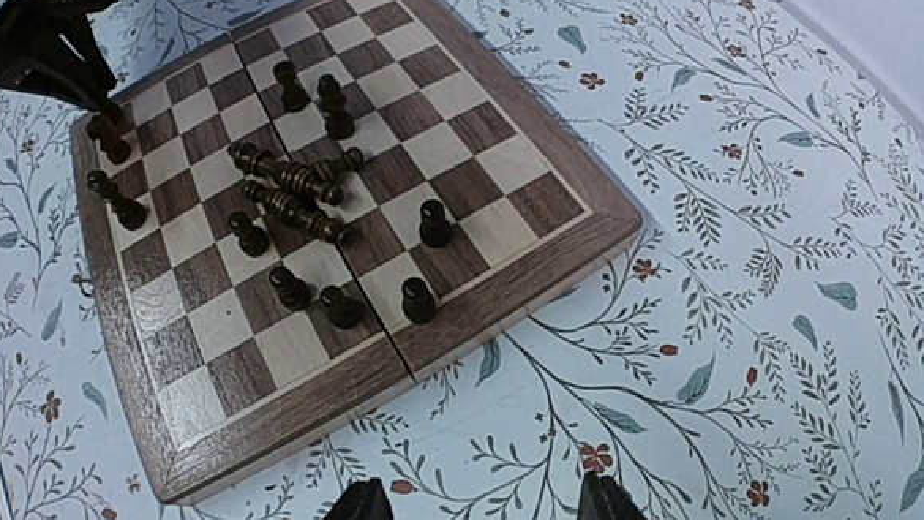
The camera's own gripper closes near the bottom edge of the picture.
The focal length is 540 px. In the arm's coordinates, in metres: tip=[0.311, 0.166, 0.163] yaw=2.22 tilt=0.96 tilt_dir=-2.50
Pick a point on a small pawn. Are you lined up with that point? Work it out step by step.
Small pawn: pixel (255, 242)
Going straight down, the gripper lands at: (479, 504)
Error right in the image ≈ -0.113 m
Error up in the image ≈ 0.123 m
Image right, in the arm's axes = (cos(yaw), sin(yaw)) = (cos(2.22), sin(2.22)) = (-0.605, 0.797)
Image up, in the arm's axes = (-sin(yaw), cos(yaw)) = (-0.797, -0.605)
Move = error right * image right + error up * image up = -0.113 * (-0.605, 0.797) + 0.123 * (-0.797, -0.605) = (-0.030, -0.164) m
Goal = tip + move = (0.311, 0.166) + (-0.030, -0.164) = (0.281, 0.002) m
Length of the move = sqrt((-0.030)^2 + (-0.164)^2) = 0.167 m
Lined up (within 0.02 m)? 0.167 >= 0.02, so no
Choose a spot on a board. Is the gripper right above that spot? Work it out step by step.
Board: pixel (229, 380)
Going straight down, the gripper lands at: (479, 504)
Error right in the image ≈ -0.119 m
Error up in the image ≈ 0.053 m
Image right, in the arm's axes = (cos(yaw), sin(yaw)) = (cos(2.22), sin(2.22)) = (-0.605, 0.797)
Image up, in the arm's axes = (-sin(yaw), cos(yaw)) = (-0.797, -0.605)
Move = error right * image right + error up * image up = -0.119 * (-0.605, 0.797) + 0.053 * (-0.797, -0.605) = (0.030, -0.127) m
Goal = tip + move = (0.311, 0.166) + (0.030, -0.127) = (0.341, 0.039) m
Length of the move = sqrt(0.030^2 + (-0.127)^2) = 0.130 m
Lined up (within 0.02 m)? 0.130 >= 0.02, so no
